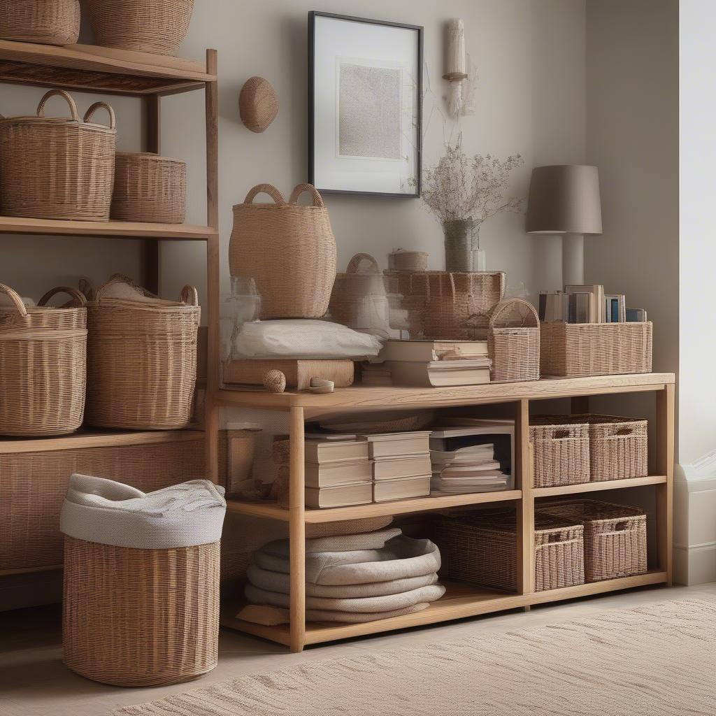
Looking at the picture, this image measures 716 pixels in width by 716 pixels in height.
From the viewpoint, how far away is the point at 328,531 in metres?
3.20

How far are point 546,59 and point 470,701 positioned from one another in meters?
2.61

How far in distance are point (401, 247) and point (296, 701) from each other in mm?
1806

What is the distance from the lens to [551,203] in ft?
13.1

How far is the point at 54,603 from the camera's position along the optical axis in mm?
3395

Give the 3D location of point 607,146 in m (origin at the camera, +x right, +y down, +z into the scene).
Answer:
(0.96, -0.82, 4.25)

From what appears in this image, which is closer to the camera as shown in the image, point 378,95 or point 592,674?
point 592,674

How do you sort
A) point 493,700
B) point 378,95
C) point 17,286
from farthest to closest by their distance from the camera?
point 378,95, point 17,286, point 493,700

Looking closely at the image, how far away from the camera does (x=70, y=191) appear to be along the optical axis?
9.37ft

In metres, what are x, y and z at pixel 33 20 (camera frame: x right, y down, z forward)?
(-0.82, -0.85, 2.77)

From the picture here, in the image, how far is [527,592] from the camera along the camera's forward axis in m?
3.47

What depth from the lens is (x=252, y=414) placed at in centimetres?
322

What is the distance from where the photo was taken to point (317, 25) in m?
3.63

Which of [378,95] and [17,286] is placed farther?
[378,95]

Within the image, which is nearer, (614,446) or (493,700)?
(493,700)

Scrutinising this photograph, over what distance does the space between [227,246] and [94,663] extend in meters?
1.40

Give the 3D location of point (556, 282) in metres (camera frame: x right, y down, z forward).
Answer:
(0.78, -0.29, 4.31)

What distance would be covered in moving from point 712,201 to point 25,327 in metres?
2.53

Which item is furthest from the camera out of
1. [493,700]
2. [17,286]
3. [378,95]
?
[378,95]

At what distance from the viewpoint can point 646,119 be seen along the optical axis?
407 cm

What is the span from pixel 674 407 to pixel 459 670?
1552 mm

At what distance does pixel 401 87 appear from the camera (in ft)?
12.6

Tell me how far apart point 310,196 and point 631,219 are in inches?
49.5
